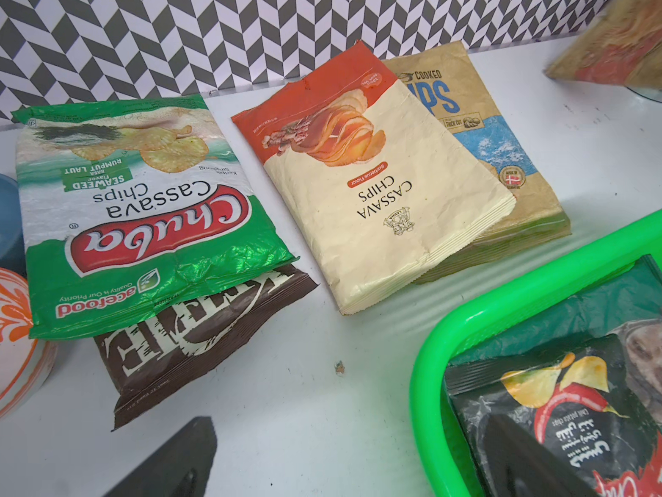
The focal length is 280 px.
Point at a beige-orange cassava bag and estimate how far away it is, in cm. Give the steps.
Position in the image: (389, 195)
Edges: (293, 216), (444, 127)
Size in the image = sqrt((444 - 293)^2 + (216 - 127)^2) = 175 px
Physical size: about 18.9 cm
Depth = focal length * physical size / size in the image = 280 * 18.9 / 175 = 30.2 cm
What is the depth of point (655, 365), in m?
0.214
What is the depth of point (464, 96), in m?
0.380
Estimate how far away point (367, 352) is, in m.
0.267
